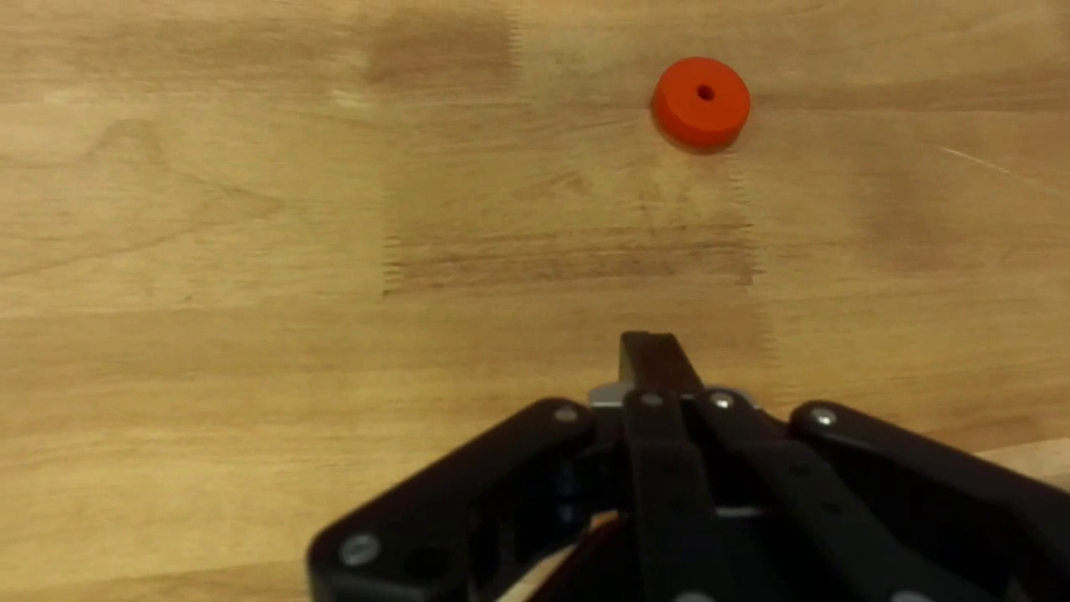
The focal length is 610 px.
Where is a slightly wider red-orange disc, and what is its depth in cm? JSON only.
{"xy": [700, 93], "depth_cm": 24.0}
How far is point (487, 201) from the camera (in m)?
0.22
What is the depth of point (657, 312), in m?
0.21
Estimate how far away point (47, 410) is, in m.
0.17
